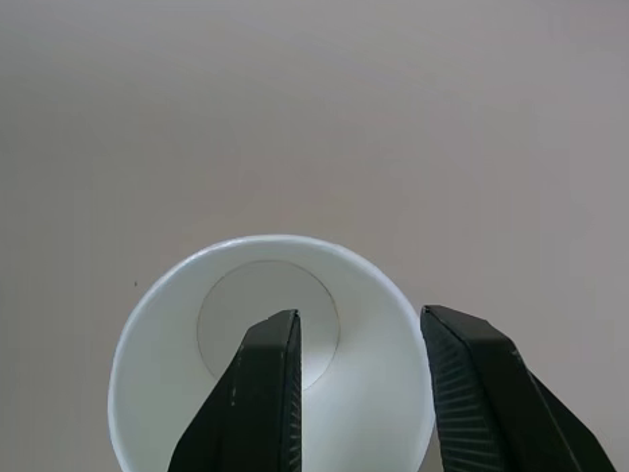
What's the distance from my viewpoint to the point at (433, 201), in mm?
Somewhere near 210 millimetres.

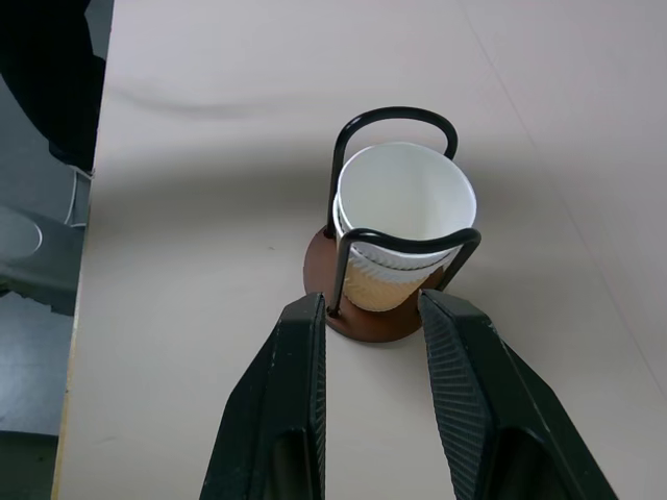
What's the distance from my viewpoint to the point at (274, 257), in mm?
Somewhere near 302 millimetres.

